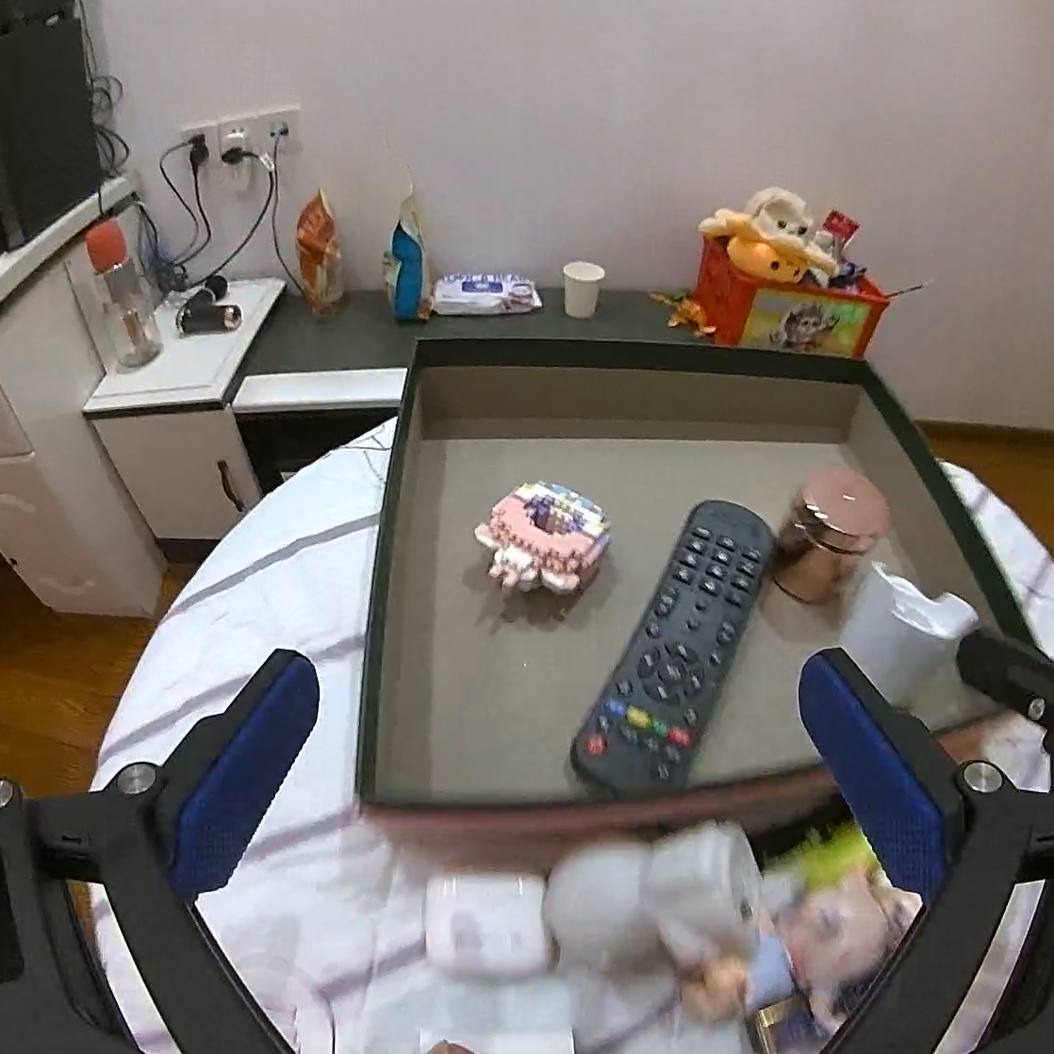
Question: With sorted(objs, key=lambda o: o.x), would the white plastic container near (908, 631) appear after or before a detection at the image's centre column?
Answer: after

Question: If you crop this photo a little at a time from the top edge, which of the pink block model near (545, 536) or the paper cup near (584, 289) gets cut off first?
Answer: the paper cup

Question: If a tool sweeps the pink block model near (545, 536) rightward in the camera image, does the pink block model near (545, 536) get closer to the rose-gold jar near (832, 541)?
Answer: yes

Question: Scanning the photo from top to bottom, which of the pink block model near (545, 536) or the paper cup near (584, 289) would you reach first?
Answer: the paper cup

